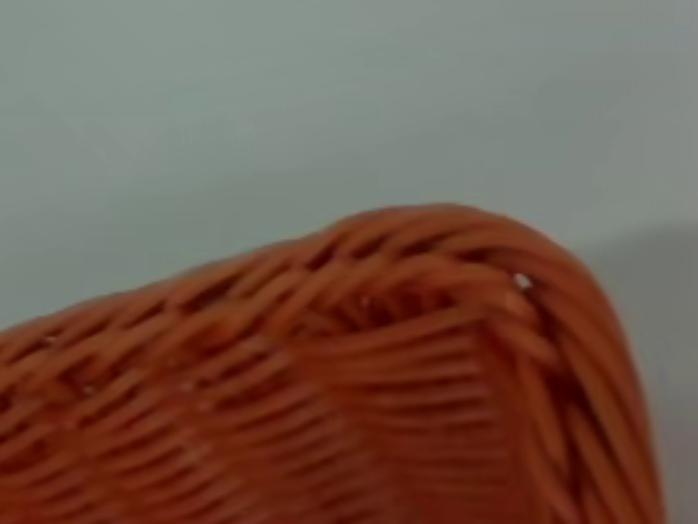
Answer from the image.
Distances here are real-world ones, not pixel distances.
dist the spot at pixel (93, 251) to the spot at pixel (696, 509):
17.3 centimeters
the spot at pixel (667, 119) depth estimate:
32.2 centimeters
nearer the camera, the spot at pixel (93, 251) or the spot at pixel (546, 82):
the spot at pixel (546, 82)
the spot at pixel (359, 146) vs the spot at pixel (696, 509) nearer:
the spot at pixel (696, 509)
